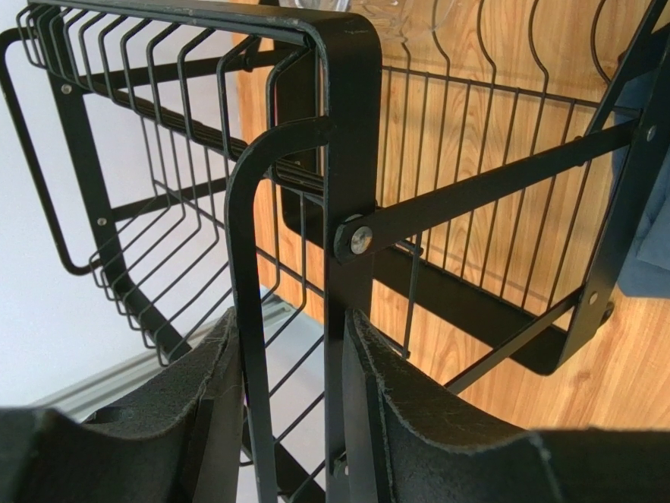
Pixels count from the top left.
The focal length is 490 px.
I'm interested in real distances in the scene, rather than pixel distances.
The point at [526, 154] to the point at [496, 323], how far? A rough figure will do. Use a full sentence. Measured in 3D, the distance from the point at [526, 154] to the point at [496, 323] is 5 inches.
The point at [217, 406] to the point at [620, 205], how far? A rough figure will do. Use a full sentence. Measured in 3D, the distance from the point at [217, 406] to the point at [620, 205] is 10 inches.
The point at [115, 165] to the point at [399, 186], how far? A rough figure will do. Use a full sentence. Measured in 3D, the distance from the point at [115, 165] to the point at [399, 186] is 12 inches.
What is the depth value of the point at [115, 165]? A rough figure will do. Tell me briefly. The point at [115, 165] sits 21 inches from the camera.
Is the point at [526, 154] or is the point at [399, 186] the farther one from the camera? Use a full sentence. Seen from the camera, of the point at [526, 154] and the point at [399, 186] the further one is the point at [399, 186].
